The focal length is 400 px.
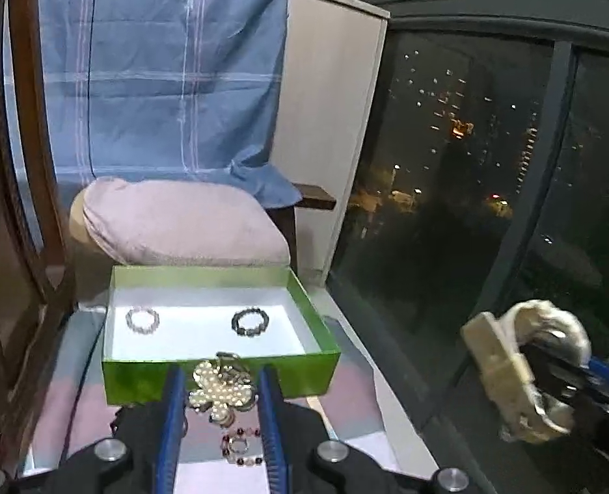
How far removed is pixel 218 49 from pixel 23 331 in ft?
3.417

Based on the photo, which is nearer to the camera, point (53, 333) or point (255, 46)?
point (53, 333)

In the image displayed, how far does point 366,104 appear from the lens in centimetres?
138.1

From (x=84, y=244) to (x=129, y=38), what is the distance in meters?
0.720

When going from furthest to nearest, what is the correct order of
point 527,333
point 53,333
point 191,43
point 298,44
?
point 298,44 → point 191,43 → point 53,333 → point 527,333

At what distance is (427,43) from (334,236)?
82.0cm

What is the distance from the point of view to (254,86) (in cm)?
117.1

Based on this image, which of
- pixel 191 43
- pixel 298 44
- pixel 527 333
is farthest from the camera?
pixel 298 44

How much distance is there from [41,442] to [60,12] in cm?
114.1

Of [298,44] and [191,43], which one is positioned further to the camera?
[298,44]

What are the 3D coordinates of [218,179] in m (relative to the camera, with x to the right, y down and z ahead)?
(-0.253, -0.205, 1.165)

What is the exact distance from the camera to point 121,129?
1.066 metres

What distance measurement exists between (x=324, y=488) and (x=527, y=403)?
116 mm

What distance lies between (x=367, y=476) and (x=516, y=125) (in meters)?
0.997

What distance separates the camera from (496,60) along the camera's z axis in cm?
88.1

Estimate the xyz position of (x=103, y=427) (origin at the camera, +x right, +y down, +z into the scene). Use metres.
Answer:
(-0.208, 0.194, 0.355)

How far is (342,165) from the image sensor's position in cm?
145.5

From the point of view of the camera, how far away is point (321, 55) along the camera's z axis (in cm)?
124.6

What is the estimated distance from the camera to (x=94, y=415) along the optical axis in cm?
36.4

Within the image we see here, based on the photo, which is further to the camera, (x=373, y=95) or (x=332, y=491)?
(x=373, y=95)

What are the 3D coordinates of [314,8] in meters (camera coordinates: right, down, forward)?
(0.073, -0.792, 1.165)

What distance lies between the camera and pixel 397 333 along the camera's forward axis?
1.252 m

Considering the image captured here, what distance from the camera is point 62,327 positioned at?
437mm
